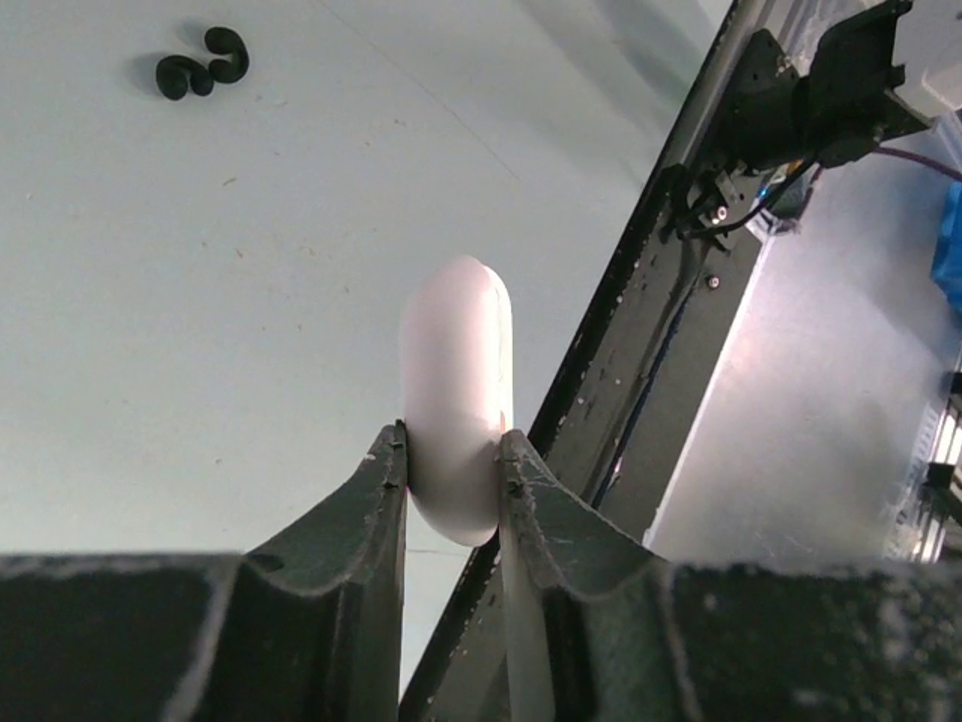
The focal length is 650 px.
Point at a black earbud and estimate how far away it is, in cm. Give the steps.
Position in the image: (182, 74)
Edges: (157, 80), (209, 72)
Apparent size = sqrt((209 - 157)^2 + (80 - 72)^2) = 53 px
Real size: about 2.5 cm
Distance = focal length * real size / apparent size = 650 * 2.5 / 53 = 30.7 cm
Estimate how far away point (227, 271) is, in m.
0.341
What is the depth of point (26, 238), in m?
0.295
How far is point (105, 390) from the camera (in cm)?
31.2
